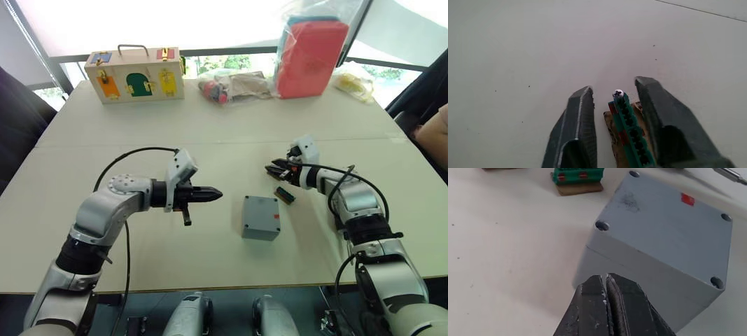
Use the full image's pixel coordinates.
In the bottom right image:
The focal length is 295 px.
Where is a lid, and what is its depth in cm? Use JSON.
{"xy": [666, 225], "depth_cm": 17.4}
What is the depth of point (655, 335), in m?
0.07
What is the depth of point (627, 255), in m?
0.16
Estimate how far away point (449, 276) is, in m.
0.18
